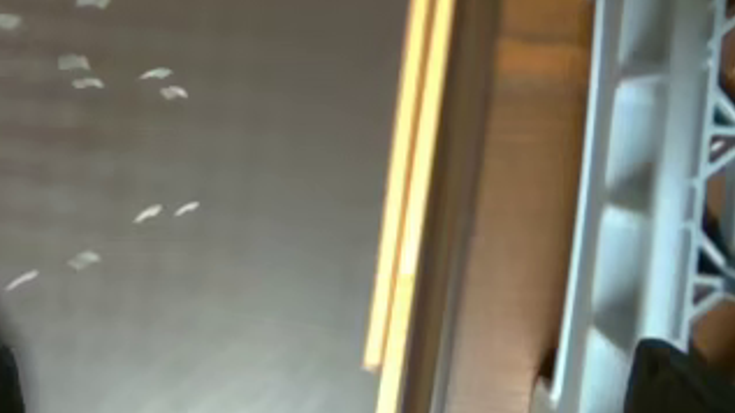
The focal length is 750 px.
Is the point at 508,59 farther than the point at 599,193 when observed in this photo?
Yes

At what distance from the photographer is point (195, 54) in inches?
11.81

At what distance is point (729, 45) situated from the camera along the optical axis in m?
0.29

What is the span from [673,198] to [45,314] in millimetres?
248

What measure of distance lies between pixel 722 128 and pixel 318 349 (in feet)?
0.57

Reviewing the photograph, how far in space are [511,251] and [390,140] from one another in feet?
0.21

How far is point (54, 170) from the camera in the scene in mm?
308

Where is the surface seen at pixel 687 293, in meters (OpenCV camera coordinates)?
(0.084, 0.022, 0.205)

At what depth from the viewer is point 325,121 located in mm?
300

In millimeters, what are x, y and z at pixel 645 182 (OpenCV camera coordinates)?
(84, -8, 233)

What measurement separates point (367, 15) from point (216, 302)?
131 millimetres

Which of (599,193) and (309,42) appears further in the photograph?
(309,42)

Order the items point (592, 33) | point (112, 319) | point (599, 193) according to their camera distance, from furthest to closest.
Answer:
point (112, 319)
point (592, 33)
point (599, 193)

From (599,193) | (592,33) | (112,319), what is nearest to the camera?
(599,193)

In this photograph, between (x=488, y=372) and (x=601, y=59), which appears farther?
(x=488, y=372)

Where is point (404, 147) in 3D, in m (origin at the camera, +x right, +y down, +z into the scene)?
(0.014, -0.024, 0.298)

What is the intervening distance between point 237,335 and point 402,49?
133 millimetres

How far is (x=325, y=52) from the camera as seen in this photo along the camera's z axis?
0.30 metres

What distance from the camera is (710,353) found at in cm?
30.1

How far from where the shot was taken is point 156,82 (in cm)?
30.2

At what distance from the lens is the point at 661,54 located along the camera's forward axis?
217 mm

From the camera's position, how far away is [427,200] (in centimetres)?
30.0

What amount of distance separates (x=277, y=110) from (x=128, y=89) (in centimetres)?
6.3
